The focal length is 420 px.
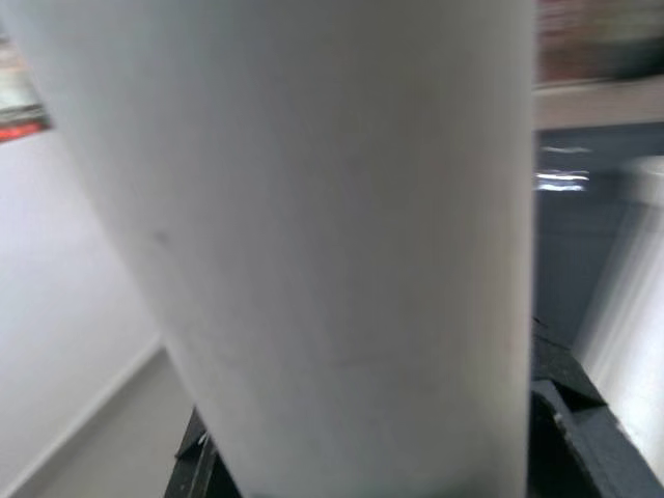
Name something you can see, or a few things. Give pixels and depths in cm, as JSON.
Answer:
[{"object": "leg", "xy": [342, 238], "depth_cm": 4.7}]

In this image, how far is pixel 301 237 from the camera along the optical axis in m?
0.046

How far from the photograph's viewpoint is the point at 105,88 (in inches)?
1.70

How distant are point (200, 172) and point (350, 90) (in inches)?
0.70

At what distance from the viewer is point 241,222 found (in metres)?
0.046

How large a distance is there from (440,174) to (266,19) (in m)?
0.024

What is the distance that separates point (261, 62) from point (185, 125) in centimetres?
1.0

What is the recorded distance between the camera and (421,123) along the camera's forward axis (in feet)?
0.144

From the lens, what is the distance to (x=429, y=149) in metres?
0.045

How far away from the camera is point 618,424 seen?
6.0cm

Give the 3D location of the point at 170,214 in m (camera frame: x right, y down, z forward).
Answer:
(-0.019, -0.004, 0.048)

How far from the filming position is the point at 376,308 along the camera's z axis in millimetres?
50

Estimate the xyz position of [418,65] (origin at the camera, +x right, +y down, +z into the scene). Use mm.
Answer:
(9, -18, 42)

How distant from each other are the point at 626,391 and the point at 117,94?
0.817ft

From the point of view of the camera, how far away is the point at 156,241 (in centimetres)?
5.1
